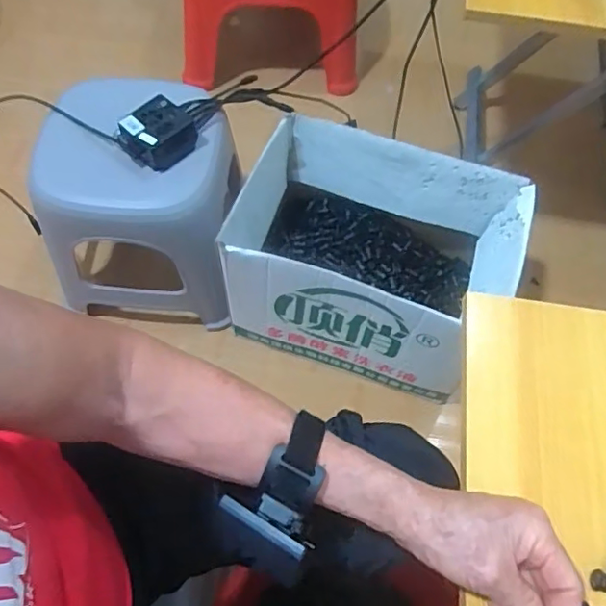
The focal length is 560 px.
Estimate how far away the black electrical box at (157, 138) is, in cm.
77.1
